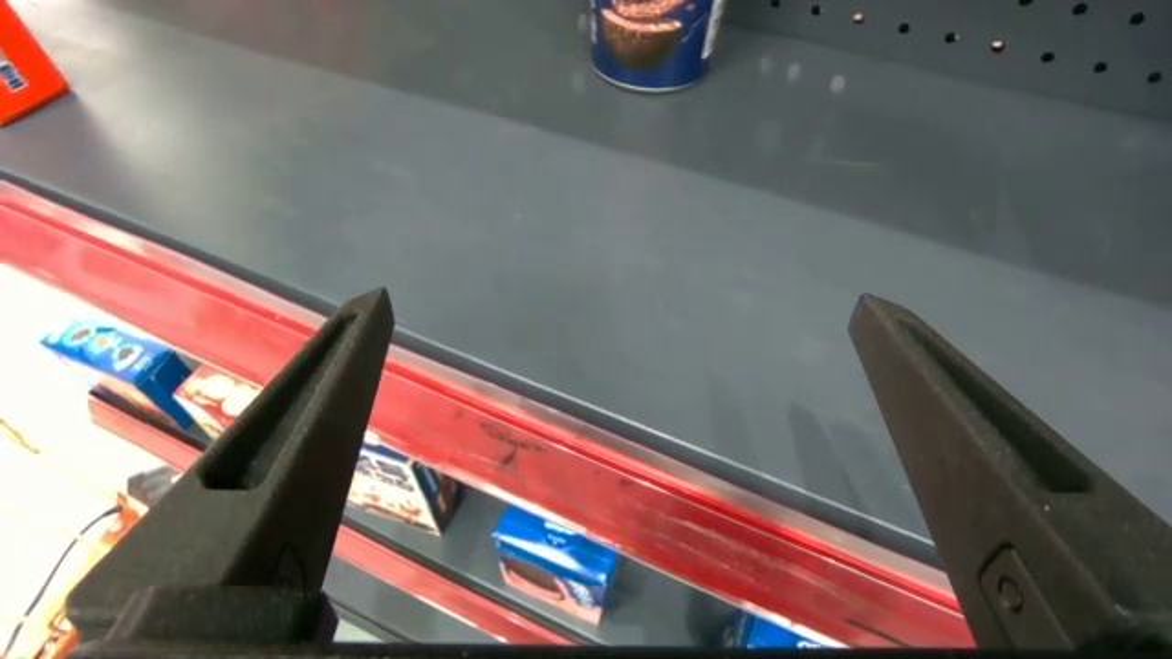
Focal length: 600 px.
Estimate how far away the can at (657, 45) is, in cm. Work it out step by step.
True size: about 6.1 cm
Edges: (592, 45), (713, 45)
Size in pixels = 713 - 592 = 121 px
Depth = focal length * true size / size in pixels = 600 * 6.1 / 121 = 30.2 cm
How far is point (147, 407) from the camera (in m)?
0.595
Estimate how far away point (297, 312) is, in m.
0.226
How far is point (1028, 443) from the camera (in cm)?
8.4
